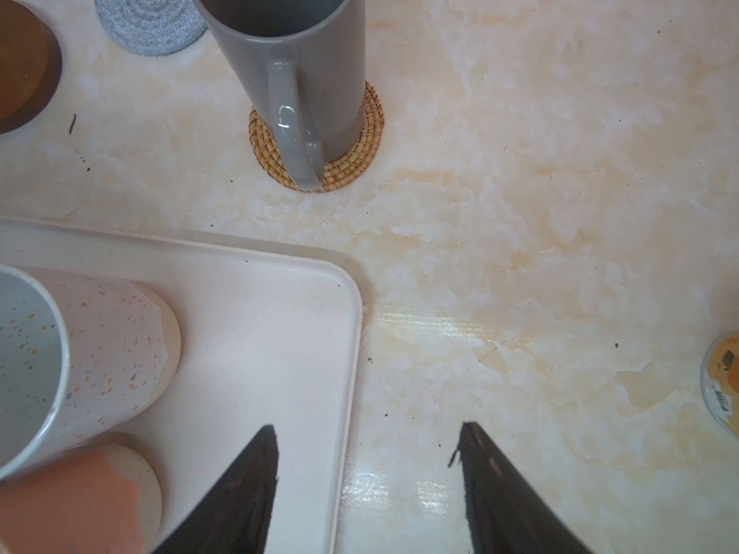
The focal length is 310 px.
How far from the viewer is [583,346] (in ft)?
0.766

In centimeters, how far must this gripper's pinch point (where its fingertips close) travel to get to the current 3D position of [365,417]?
14.0

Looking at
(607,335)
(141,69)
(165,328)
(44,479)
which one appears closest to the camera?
(44,479)

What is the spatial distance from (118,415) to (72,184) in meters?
0.187

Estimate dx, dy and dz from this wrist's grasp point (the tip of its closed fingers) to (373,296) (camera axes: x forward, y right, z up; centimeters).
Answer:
(14.0, 0.5, 3.3)

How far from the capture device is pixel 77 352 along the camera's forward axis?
0.142 m

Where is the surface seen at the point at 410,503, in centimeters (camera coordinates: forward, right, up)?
(22.3, 2.8, -14.7)

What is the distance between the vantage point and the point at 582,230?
242mm

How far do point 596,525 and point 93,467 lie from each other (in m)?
0.324

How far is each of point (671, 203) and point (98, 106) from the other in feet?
1.541

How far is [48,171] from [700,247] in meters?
0.518

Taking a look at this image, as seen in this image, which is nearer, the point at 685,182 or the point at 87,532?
the point at 87,532

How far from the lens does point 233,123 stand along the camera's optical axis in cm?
25.0

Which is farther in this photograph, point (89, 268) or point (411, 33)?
point (411, 33)

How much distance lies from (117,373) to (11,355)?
0.272 feet

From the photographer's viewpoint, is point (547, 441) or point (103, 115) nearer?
point (547, 441)

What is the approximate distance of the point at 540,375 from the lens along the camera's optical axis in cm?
23.2

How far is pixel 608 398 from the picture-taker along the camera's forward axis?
0.230 meters

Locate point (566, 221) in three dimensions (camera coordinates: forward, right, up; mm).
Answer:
(243, 154, 41)

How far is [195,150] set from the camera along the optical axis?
9.75 inches

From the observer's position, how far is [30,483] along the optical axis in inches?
6.13

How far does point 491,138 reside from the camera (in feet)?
0.819

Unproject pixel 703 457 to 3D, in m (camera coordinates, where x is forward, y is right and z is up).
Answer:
(0.226, 0.236, -0.119)

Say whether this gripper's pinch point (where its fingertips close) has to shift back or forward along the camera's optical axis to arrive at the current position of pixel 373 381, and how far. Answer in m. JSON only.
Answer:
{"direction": "forward", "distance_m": 0.134}

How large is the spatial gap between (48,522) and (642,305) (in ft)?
1.240

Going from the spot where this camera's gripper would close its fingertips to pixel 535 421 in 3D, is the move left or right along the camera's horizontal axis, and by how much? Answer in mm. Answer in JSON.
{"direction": "right", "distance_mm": 121}

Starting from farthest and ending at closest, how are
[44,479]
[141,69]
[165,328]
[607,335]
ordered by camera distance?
[141,69], [607,335], [165,328], [44,479]
